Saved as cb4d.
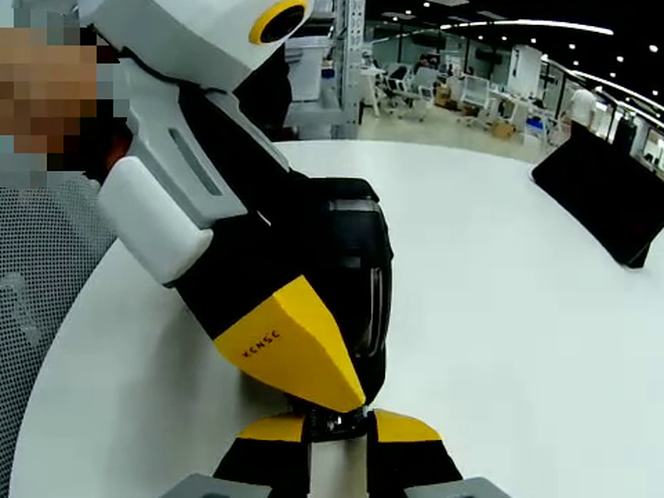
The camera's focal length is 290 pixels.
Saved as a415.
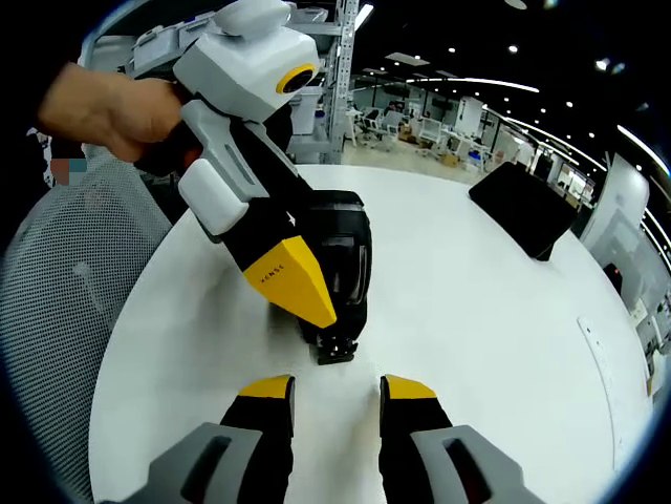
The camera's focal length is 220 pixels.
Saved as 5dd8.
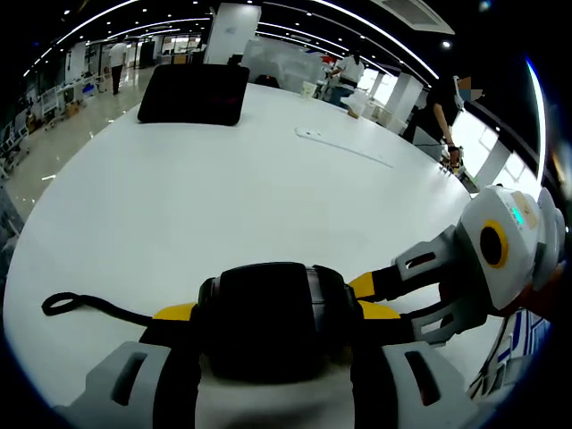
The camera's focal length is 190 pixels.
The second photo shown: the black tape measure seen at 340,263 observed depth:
118 mm
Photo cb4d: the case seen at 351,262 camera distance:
93 mm
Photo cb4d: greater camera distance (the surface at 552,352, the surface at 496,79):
the surface at 496,79
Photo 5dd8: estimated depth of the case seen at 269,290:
71 mm
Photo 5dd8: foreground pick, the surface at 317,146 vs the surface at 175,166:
the surface at 175,166
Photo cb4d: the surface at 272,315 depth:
72 mm
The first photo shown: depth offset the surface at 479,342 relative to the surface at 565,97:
-3280 mm
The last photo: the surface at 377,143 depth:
611 mm
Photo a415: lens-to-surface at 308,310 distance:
103 mm
